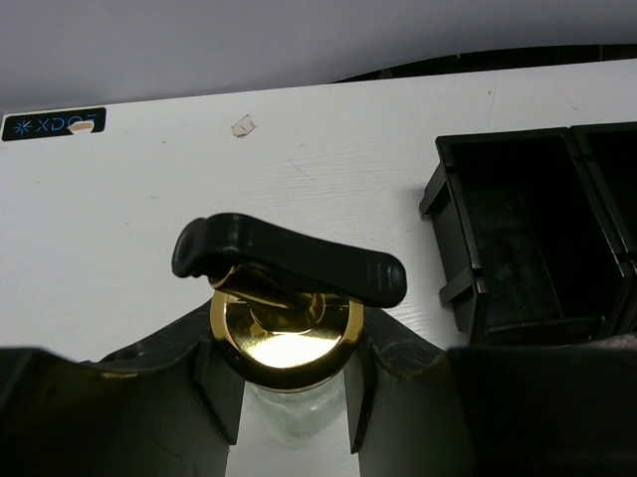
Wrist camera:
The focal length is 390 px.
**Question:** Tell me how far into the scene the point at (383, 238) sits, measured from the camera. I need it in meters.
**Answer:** It's about 0.382 m away.

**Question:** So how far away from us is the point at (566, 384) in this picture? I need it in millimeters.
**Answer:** Roughly 32 mm.

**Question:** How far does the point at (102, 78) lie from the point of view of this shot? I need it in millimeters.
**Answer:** Maybe 422 mm.

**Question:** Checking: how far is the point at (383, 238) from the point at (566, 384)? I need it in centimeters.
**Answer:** Somewhere around 35.4 cm.

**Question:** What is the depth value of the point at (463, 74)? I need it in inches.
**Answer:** Roughly 18.3 in.

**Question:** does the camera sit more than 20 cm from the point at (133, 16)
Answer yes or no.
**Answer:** Yes.

